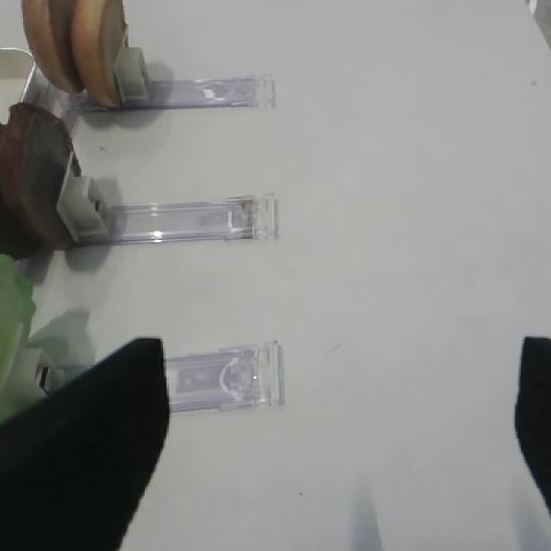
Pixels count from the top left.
What is the separation between the fingertips and the meat patties @ [26, 173]? That's about 241 mm.
